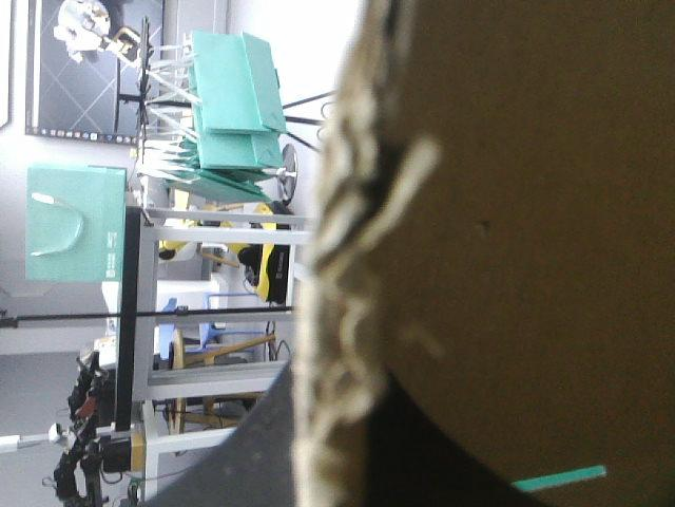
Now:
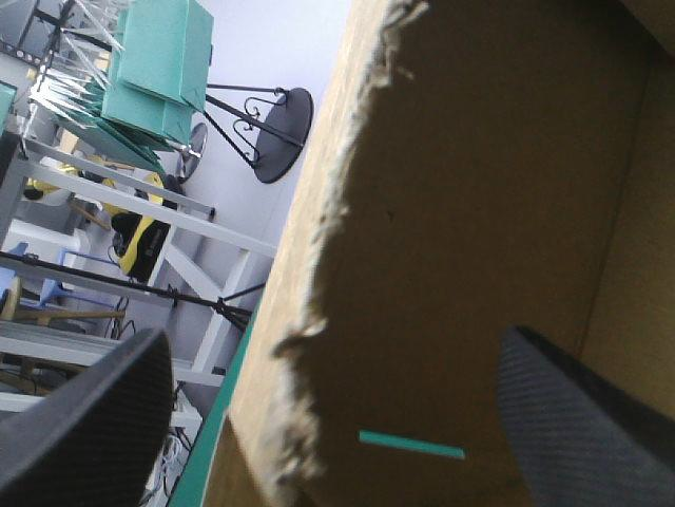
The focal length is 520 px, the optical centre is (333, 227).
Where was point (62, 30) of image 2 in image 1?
[146, 103]
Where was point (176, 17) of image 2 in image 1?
[236, 53]
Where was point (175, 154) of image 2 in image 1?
[274, 180]
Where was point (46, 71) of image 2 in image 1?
[144, 144]
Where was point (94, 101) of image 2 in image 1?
[191, 156]
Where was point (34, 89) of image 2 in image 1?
[139, 163]
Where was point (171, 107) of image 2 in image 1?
[257, 138]
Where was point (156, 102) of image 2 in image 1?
[243, 139]
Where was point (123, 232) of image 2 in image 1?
[252, 264]
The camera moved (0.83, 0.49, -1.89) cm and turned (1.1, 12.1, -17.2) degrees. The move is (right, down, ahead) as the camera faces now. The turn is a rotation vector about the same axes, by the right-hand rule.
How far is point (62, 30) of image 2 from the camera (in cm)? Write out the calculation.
Same point in image 1: (146, 103)
Lens distortion: small
Corrected for the turn = (146, 103) rotated by (-1.1, -12.1, 17.2) degrees = (63, 30)
Shift in x = 63 − 62 = 1 px, too small to triangulate
Estimated depth ≈ 196.7 cm
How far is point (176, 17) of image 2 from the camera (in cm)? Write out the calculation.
Same point in image 1: (236, 53)
Lens distortion: small
Corrected for the turn = (236, 53) rotated by (-1.1, -12.1, 17.2) degrees = (178, 16)
Shift in x = 178 − 176 = 2 px, too small to triangulate
Estimated depth ≈ 204.0 cm
